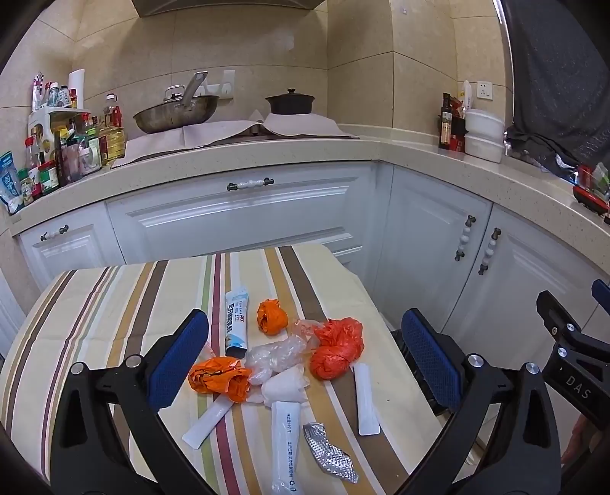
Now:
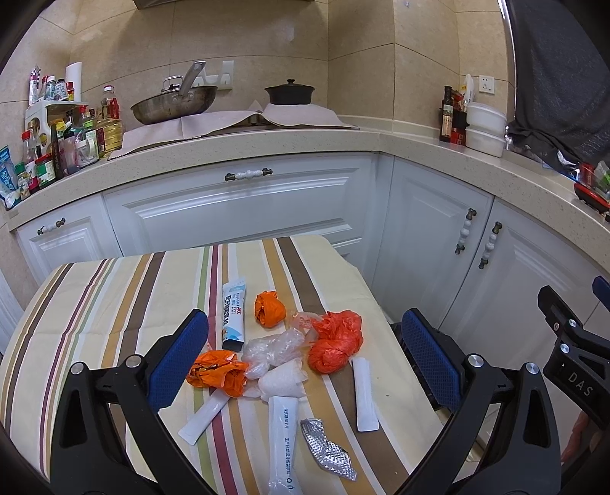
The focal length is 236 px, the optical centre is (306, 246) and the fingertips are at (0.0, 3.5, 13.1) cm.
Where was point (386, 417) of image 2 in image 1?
[386, 421]
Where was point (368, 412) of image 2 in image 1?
[368, 416]
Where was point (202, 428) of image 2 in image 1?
[206, 433]
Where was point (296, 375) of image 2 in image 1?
[298, 381]
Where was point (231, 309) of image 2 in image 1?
[235, 317]
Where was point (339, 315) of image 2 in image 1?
[340, 322]
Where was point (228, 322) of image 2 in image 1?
[231, 330]
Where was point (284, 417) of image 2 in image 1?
[286, 422]
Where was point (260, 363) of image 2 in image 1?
[263, 369]
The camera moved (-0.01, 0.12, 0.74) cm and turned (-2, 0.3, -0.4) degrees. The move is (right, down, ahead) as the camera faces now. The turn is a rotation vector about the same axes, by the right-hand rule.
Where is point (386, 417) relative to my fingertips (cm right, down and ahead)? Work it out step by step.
Same point in image 1: (386, 421)
Lens distortion: too large to triangulate
Depth by eye ≈ 19.0 cm
Right of the camera ≈ 8.5 cm
Down from the camera ≈ 18.2 cm
From the fingertips = (right, down, depth) − fingertips = (8.5, 18.2, 19.0) − (0.0, 3.5, 13.1) = (8.5, 14.7, 5.9) cm
Between the fingers? no
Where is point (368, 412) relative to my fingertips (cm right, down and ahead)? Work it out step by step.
Same point in image 1: (368, 416)
Lens distortion: too large to triangulate
Depth by eye ≈ 19.2 cm
Right of the camera ≈ 6.4 cm
Down from the camera ≈ 17.2 cm
From the fingertips = (right, down, depth) − fingertips = (6.4, 17.2, 19.2) − (0.0, 3.5, 13.1) = (6.4, 13.7, 6.1) cm
Between the fingers? no
